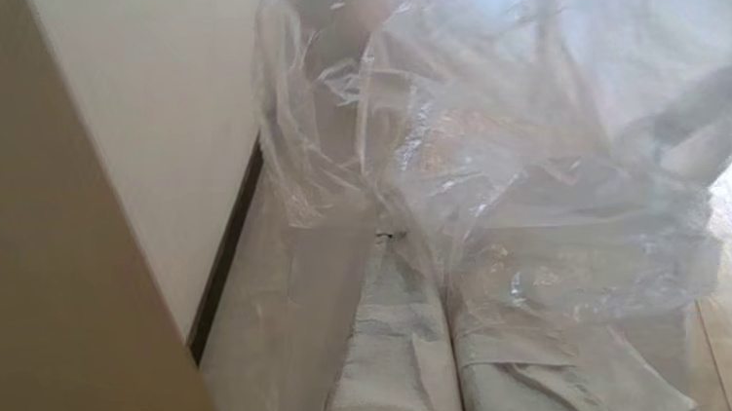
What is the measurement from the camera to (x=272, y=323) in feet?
3.249

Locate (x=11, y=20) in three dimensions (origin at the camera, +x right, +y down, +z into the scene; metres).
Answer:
(-0.163, -0.085, 0.297)

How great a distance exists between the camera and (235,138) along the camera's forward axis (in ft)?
3.644

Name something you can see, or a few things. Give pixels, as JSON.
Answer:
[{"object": "trash bag", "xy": [530, 119]}]

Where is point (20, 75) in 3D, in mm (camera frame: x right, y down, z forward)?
(-165, -62, 308)

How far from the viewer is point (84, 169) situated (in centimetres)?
36.2

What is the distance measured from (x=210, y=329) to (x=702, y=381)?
2.392 ft

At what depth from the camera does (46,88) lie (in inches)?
12.83

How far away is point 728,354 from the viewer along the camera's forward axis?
90.3 cm

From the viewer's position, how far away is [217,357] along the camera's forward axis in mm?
951

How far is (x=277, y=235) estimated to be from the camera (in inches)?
44.95

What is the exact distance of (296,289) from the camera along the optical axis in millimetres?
1036
